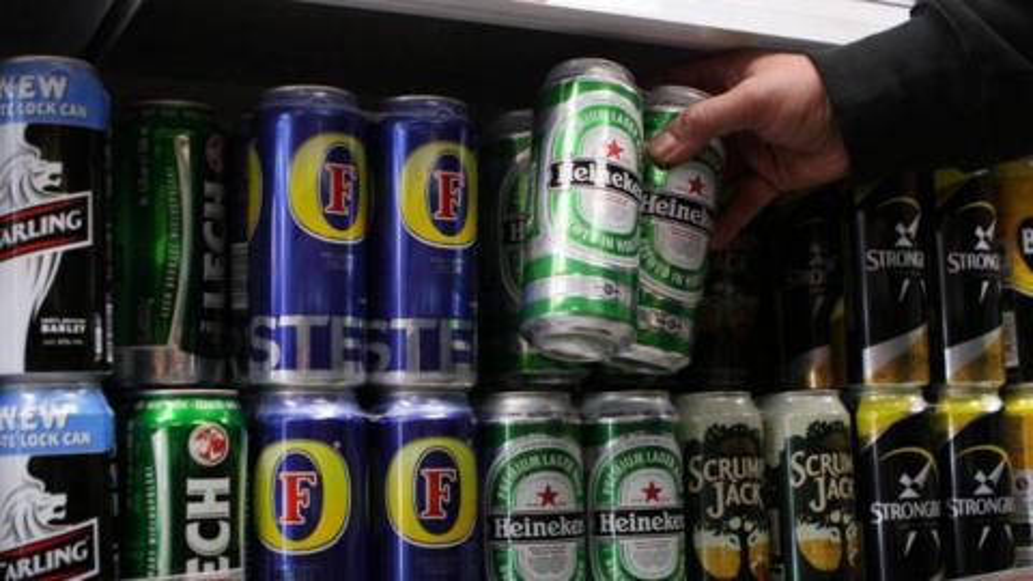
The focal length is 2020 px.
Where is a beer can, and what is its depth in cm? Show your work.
Position in the image: (584, 211)
Edges: (575, 360), (592, 59)
Apparent span = sqrt((592 - 575)^2 + (360 - 59)^2) = 301 px
True span ≈ 16.8 cm
Depth = focal length * true span / apparent span = 2020 * 16.8 / 301 = 112.7 cm
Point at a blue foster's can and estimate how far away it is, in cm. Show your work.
Position in the image: (308, 239)
Edges: (306, 384), (310, 87)
Apparent span = sqrt((310 - 306)^2 + (384 - 87)^2) = 297 px
True span ≈ 16.5 cm
Depth = focal length * true span / apparent span = 2020 * 16.5 / 297 = 112.2 cm
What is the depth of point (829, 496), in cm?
125.1
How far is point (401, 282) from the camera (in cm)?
114.4
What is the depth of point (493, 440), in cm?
117.4
